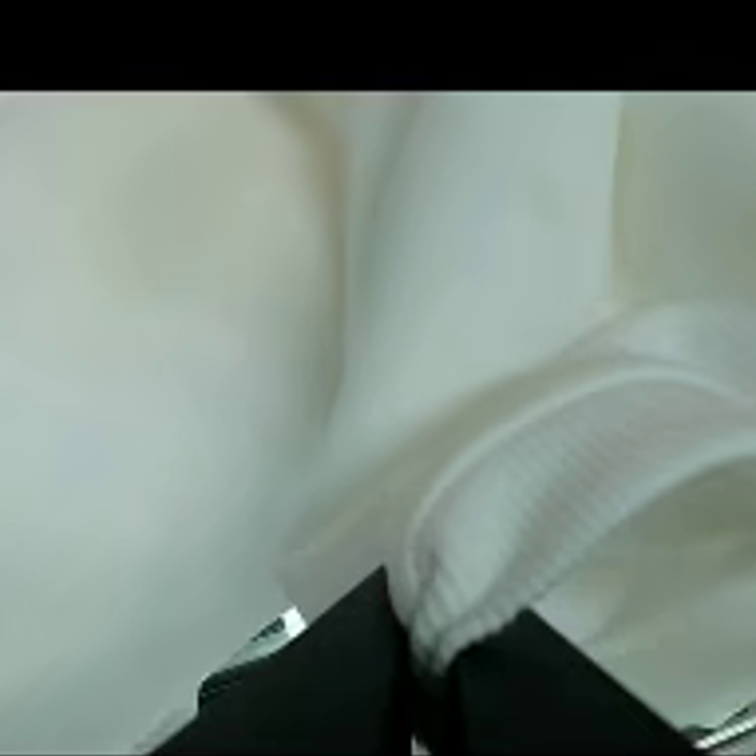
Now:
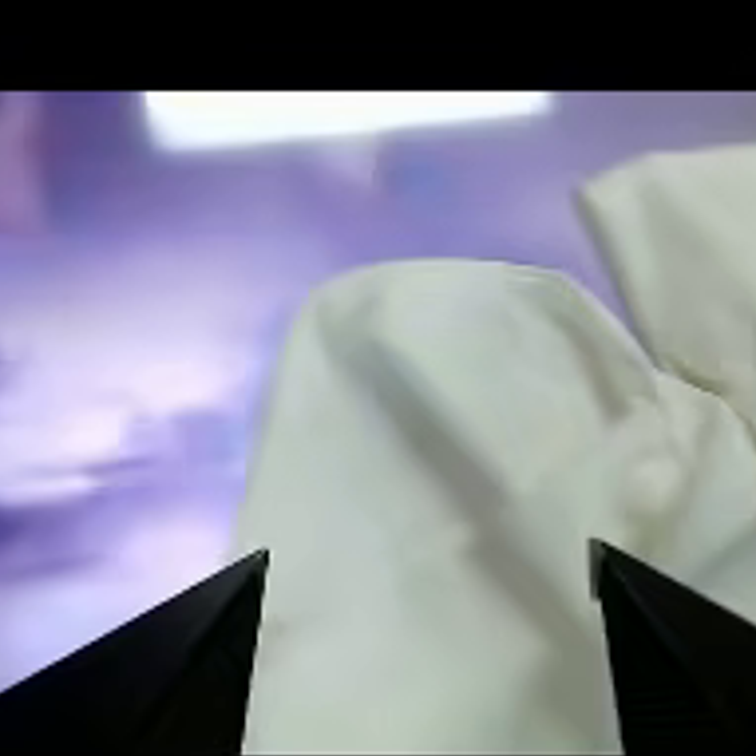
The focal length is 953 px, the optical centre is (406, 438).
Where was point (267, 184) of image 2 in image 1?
out of view
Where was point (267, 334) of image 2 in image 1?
out of view
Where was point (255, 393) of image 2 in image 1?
out of view
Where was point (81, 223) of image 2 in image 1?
out of view
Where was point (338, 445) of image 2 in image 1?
out of view
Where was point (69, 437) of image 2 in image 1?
out of view
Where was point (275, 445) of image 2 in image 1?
out of view
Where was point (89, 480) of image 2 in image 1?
out of view
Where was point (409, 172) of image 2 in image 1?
out of view
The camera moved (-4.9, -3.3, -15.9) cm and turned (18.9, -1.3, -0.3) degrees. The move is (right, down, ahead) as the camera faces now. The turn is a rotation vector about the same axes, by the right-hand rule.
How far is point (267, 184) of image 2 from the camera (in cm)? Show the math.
In image 1: out of view, so can't triangulate
Estimated depth ≈ 40.1 cm
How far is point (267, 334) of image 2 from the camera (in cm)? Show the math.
In image 1: out of view, so can't triangulate
Estimated depth ≈ 40.2 cm
